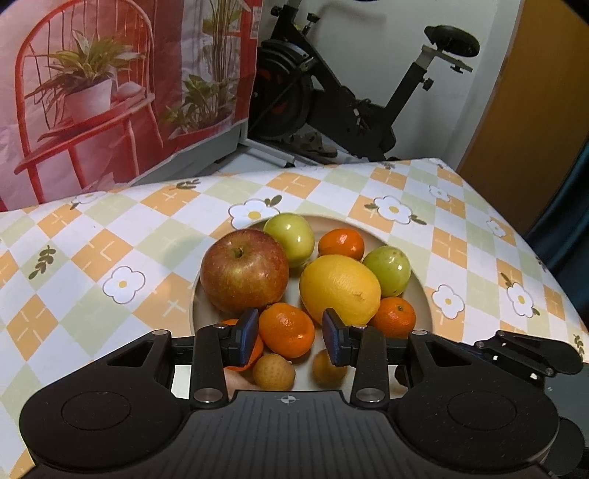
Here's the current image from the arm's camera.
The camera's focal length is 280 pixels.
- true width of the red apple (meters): 0.06
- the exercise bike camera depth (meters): 1.10
